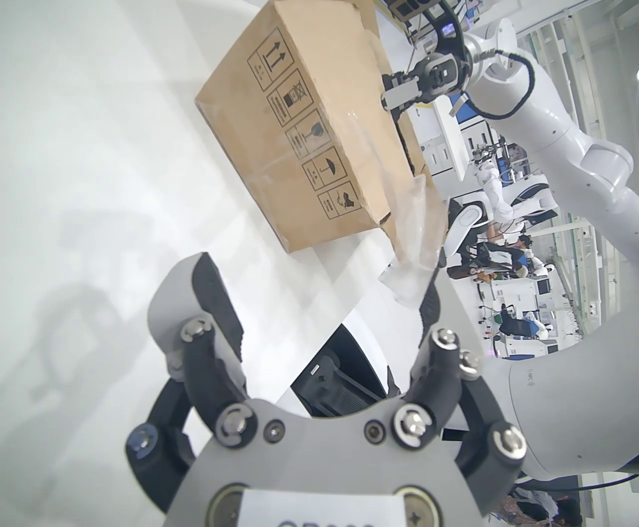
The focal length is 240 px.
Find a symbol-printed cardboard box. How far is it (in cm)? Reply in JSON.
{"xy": [291, 105], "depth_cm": 24.2}
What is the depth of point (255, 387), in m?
0.280
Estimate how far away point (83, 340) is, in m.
0.176
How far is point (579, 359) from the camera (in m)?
0.384
